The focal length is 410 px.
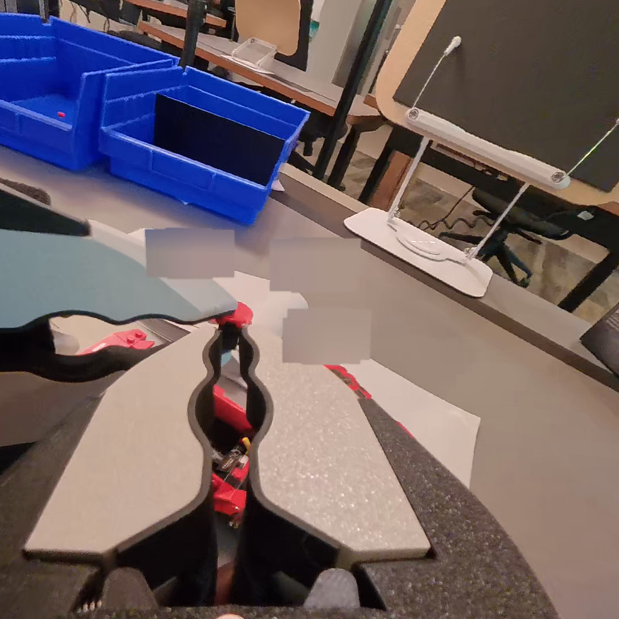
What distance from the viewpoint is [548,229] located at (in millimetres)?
2649

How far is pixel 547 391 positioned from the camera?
47.7cm

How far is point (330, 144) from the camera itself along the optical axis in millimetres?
1732

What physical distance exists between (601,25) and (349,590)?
67.3cm

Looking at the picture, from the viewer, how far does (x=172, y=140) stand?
1.950 feet

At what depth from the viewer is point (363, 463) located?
7.9 centimetres

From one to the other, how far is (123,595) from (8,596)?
1.6cm

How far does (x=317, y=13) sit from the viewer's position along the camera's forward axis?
4566 mm

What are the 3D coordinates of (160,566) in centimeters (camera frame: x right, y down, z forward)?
(-2.6, 4.4, 6.1)

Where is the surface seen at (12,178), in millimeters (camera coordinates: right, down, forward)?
(-318, -137, 405)

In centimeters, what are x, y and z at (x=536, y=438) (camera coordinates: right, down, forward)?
(19.5, 12.0, 39.9)

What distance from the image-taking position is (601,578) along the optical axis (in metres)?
0.292

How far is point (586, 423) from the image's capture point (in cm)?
45.5

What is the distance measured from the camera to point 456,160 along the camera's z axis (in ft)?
6.003
